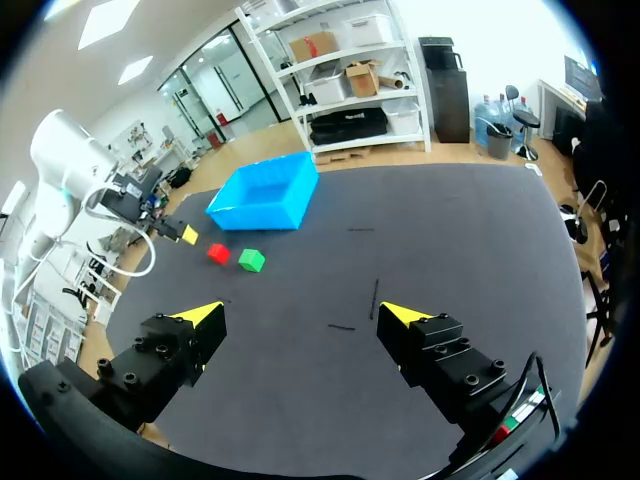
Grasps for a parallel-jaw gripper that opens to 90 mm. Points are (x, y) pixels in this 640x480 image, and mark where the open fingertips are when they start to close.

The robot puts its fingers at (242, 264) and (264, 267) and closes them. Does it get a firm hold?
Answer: Yes

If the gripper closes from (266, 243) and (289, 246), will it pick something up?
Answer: No

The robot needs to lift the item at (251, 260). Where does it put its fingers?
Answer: [[244, 281], [264, 245]]

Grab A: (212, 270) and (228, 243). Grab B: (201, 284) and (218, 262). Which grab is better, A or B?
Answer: A

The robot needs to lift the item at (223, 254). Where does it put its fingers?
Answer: [[212, 265], [229, 245]]

